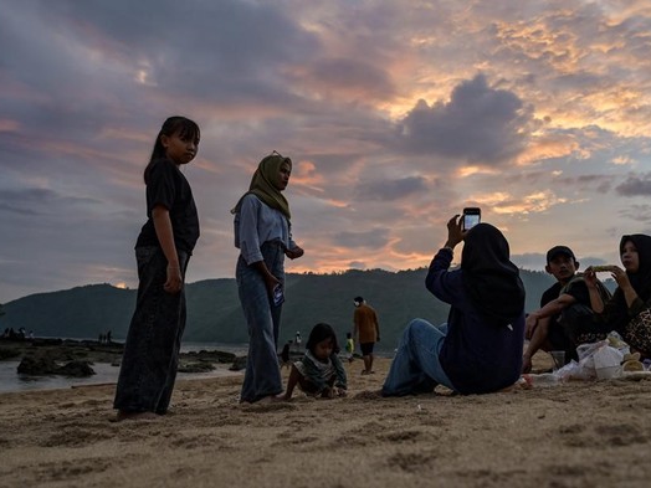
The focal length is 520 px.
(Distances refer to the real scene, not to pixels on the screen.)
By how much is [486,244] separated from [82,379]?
41.5 feet

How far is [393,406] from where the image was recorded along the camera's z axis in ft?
11.4

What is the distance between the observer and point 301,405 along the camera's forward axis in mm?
4026

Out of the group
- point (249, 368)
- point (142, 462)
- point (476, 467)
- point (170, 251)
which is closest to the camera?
point (476, 467)

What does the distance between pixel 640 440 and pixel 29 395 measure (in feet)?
31.1

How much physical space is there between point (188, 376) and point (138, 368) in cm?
1215

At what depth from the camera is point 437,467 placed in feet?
5.84

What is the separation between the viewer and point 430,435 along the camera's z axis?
7.45ft

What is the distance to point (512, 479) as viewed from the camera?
5.08 ft

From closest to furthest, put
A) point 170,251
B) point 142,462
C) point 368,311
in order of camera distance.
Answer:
point 142,462 → point 170,251 → point 368,311

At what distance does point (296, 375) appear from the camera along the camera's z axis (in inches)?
195

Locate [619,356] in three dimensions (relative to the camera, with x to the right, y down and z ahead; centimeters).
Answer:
(241, 93, 431)

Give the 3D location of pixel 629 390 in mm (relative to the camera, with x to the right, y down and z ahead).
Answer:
(1921, 927, 3325)

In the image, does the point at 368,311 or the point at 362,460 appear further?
the point at 368,311

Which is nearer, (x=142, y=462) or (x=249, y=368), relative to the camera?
(x=142, y=462)

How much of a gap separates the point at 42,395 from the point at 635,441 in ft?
30.4

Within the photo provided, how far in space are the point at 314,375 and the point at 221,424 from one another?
1966mm

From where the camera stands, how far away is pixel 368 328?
12343 millimetres

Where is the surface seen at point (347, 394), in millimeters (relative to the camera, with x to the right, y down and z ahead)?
(218, 1515, 5275)

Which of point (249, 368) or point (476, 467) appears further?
point (249, 368)

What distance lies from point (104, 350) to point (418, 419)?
3483 centimetres

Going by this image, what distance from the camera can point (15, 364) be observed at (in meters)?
19.0

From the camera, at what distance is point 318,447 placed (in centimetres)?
223
